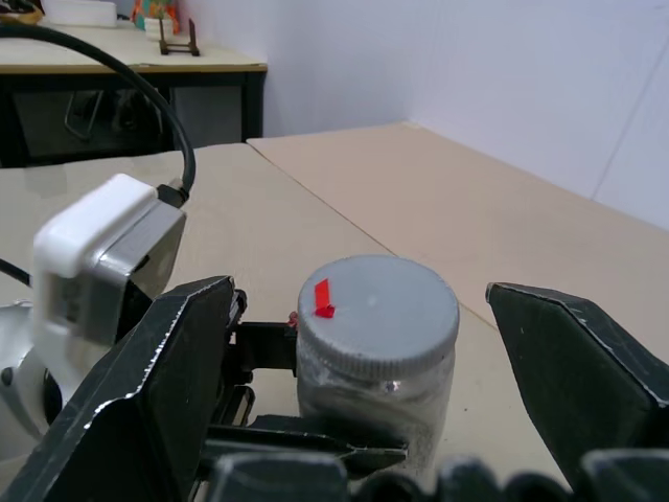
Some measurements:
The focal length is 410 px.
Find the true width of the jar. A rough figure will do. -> About 2 inches
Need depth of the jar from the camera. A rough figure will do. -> About 4 inches
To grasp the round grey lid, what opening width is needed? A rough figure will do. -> About 2 inches
